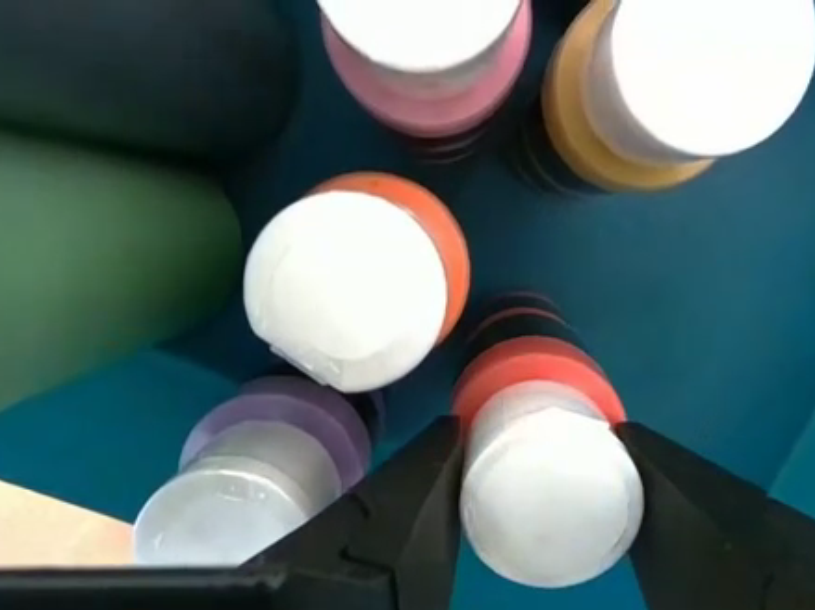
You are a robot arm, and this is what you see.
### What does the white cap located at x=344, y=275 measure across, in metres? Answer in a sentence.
From the image, the width of the white cap located at x=344, y=275 is estimated at 0.026 metres.

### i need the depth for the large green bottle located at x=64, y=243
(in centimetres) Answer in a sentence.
Along the camera's viewing axis, the large green bottle located at x=64, y=243 is 8.6 centimetres out.

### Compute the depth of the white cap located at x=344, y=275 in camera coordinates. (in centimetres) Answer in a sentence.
Relative to the camera, the white cap located at x=344, y=275 sits at a depth of 7.7 centimetres.

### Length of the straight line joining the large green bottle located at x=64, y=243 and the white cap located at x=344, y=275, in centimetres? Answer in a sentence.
As the crow flies, the large green bottle located at x=64, y=243 to the white cap located at x=344, y=275 is 4.4 centimetres.

